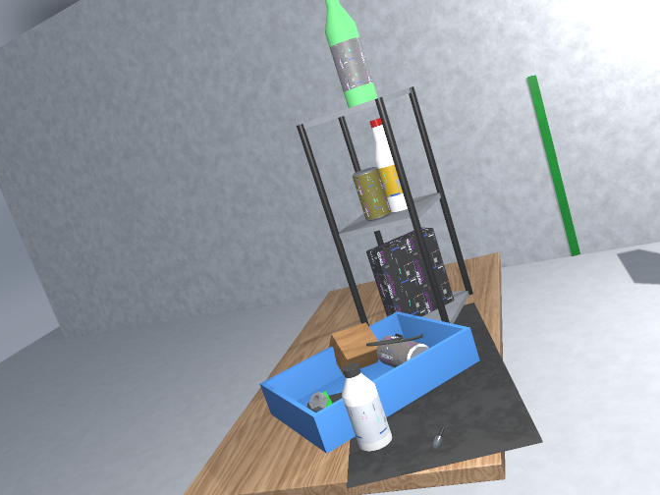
Query: How far away from the viewer does the block at pixel (x=355, y=347) sit? A rough figure will do.
Result: That's 1.4 m.
Query: What's the depth to the box at pixel (x=409, y=274)? A rough figure will do.
Result: Depth: 1.6 m.
Query: How far apart are the can at pixel (x=371, y=193) and the block at pixel (x=355, y=347) in real space, point to point? A rough figure will do.
Result: About 0.4 m, straight-line.
Query: Which has more distance from the camera: the spot at (x=359, y=406) or the can at pixel (x=371, y=193)?
Result: The can at pixel (x=371, y=193) is deeper.
Query: Ranking the spot at (x=656, y=442) and the spot at (x=554, y=412) by distance from the camera, which comes out farther?
Result: It would be the spot at (x=554, y=412).
